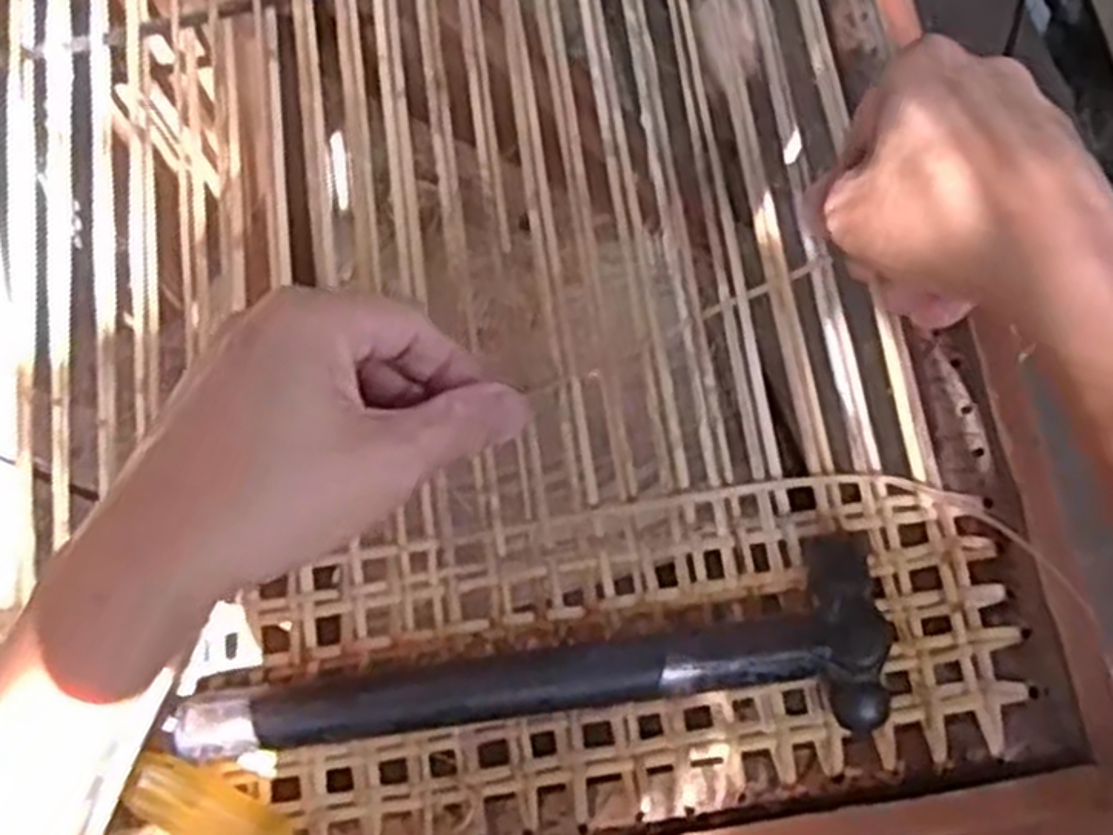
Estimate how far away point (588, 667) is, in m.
0.34
